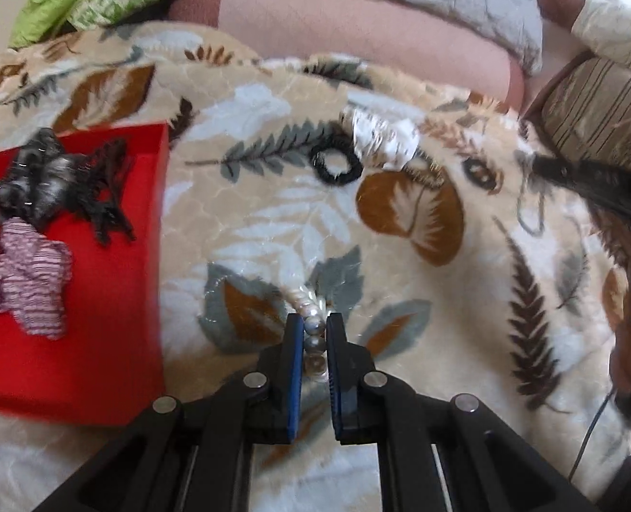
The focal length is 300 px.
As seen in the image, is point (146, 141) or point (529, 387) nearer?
point (529, 387)

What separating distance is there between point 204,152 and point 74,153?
129 mm

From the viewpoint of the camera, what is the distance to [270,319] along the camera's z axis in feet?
0.595

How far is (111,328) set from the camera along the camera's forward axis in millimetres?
146

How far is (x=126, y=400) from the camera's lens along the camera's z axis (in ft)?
0.415

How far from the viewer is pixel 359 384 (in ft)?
0.258

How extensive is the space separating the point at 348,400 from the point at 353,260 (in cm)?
14.9

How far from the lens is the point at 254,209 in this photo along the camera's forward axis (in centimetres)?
22.9

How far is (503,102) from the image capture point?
0.520m

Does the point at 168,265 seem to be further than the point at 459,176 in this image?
No

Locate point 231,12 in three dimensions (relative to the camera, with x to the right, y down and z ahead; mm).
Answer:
(-134, -385, 334)

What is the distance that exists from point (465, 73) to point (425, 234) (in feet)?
1.529

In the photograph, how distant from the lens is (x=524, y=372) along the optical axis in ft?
0.645

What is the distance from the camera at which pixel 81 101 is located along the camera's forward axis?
242 mm

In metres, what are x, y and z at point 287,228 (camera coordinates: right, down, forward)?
(-0.021, -0.021, 0.225)

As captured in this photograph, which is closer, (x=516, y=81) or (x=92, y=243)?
(x=92, y=243)

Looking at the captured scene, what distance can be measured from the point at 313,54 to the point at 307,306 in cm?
44.9
